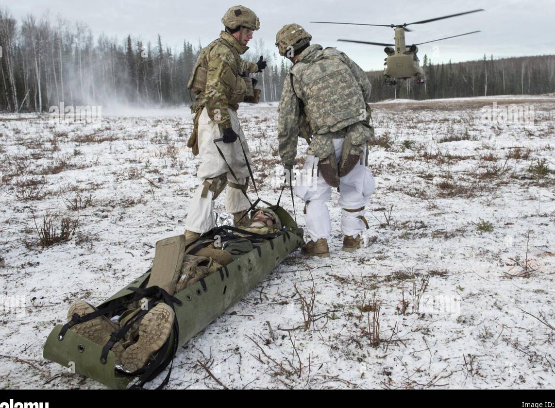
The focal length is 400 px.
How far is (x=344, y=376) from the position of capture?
2.31 metres

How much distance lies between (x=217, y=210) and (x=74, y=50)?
59.6 meters

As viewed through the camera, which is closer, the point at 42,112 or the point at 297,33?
the point at 297,33

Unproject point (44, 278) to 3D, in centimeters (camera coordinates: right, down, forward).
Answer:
(-215, 69, 379)

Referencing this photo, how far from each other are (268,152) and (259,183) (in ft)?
11.1

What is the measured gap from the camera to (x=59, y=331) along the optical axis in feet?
7.40

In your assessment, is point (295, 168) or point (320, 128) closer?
point (320, 128)

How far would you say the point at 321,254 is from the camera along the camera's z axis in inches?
167

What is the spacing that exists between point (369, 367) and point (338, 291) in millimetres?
1033

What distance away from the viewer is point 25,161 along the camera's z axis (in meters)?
9.57

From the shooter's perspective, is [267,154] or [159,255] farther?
[267,154]

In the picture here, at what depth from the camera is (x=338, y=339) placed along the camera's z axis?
267 centimetres

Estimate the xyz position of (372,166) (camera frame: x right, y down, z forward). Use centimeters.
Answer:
(210, -82, 882)

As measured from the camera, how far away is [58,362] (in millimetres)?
2270

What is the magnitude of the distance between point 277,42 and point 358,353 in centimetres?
325

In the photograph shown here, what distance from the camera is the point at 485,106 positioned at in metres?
27.6

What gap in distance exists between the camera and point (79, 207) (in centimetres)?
620

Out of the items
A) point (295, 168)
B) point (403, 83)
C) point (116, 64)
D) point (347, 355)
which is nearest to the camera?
point (347, 355)

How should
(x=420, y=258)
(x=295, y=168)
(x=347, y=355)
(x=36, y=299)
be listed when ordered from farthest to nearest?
1. (x=295, y=168)
2. (x=420, y=258)
3. (x=36, y=299)
4. (x=347, y=355)

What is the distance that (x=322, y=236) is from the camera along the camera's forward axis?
14.0 ft

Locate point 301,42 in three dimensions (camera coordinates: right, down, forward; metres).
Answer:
(0.26, -1.72, 4.27)

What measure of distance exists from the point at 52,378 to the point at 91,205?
4.35m

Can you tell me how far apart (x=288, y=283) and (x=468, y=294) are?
4.90 ft
